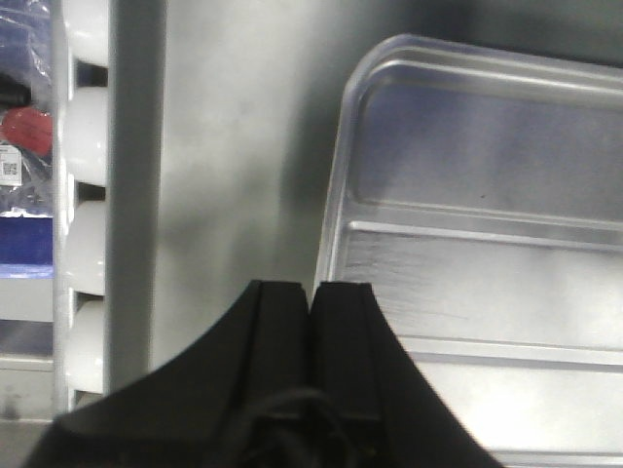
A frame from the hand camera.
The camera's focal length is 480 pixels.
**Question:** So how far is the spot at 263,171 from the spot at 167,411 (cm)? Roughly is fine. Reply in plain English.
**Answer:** The distance of the spot at 263,171 from the spot at 167,411 is about 11 cm.

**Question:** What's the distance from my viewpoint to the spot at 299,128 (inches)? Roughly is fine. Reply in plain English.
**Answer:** The distance between the lens and the spot at 299,128 is 6 in.

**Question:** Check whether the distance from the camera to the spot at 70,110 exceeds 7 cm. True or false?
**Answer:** True.

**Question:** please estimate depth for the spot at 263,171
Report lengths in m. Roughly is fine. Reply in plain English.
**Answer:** Looking through the camera, the spot at 263,171 is about 0.16 m away.

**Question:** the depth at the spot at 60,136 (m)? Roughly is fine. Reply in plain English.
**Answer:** The depth of the spot at 60,136 is 0.15 m.

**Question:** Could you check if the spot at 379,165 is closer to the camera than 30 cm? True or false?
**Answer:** True.

